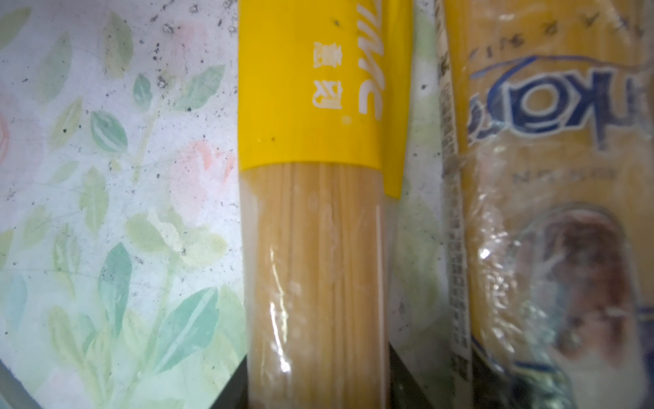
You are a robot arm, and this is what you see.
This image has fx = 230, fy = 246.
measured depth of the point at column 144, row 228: 13.3 cm
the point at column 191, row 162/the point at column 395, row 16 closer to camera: the point at column 395, row 16
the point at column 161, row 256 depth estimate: 12.9 cm
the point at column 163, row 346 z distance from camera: 12.5 cm
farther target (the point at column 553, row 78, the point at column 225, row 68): the point at column 225, row 68
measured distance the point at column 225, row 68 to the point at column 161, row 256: 10.6 cm
